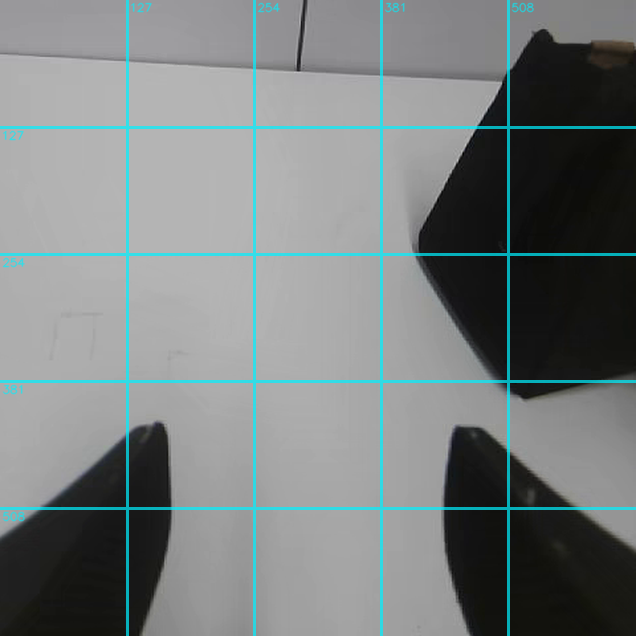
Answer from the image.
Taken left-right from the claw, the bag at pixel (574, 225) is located 14.4 cm to the right.
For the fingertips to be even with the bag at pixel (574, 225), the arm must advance 24.0 cm.
